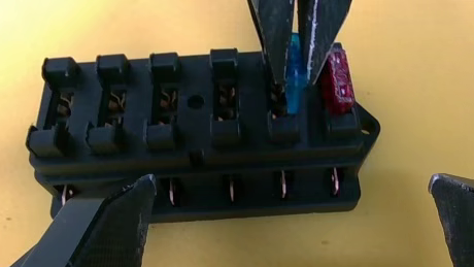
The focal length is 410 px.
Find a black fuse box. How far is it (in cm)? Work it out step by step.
Position in the image: (199, 121)
Edge pixels: (27, 143), (378, 126)
Size in the image = √((378 − 27)² + (143 − 126)²) = 351 px
Actual size ≈ 10.4 cm
Depth = focal length × actual size ÷ size in the image = 410 × 10.4 ÷ 351 = 12.1 cm
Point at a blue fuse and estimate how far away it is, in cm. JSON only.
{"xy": [295, 69], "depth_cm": 9.7}
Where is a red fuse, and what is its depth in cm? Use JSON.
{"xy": [336, 79], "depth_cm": 10.6}
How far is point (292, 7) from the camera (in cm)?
8.5
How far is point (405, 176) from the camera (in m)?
0.13
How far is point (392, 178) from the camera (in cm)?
12.8
